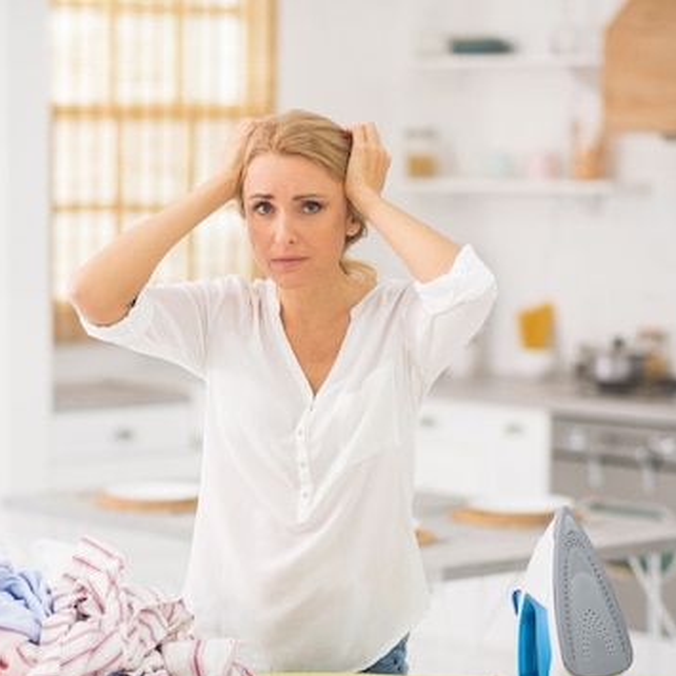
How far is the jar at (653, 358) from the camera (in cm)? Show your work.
Edges: (651, 327), (655, 383)
Physical span ~ 18.6 cm
Apparent span = sqrt((655 - 651)**2 + (383 - 327)**2) = 56 px
Focal length ~ 1940 px
Distance = focal length * physical span / apparent span = 1940 * 18.6 / 56 = 644.4 cm
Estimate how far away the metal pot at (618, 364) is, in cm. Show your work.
Edges: (586, 365), (644, 365)
Physical span ~ 18.1 cm
Apparent span = 644 - 586 = 58 px
Distance = focal length * physical span / apparent span = 1940 * 18.1 / 58 = 605.4 cm
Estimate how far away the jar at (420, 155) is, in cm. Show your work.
Edges: (422, 126), (422, 178)
Physical span ~ 18.9 cm
Apparent span = 178 - 126 = 52 px
Distance = focal length * physical span / apparent span = 1940 * 18.9 / 52 = 705.1 cm
